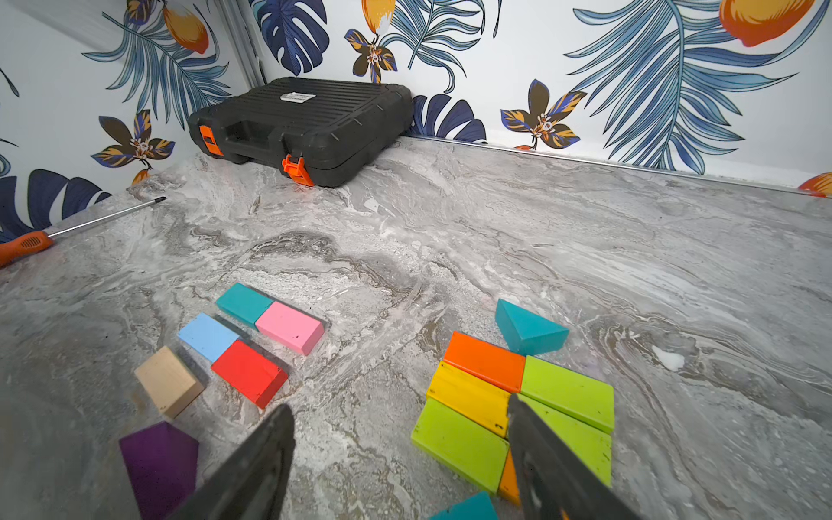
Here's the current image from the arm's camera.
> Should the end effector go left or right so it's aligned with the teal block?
left
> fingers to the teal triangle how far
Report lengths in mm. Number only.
173
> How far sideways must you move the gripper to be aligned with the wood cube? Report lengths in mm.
left 204
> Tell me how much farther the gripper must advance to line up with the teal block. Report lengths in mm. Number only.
184
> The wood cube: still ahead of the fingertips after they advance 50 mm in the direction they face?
yes
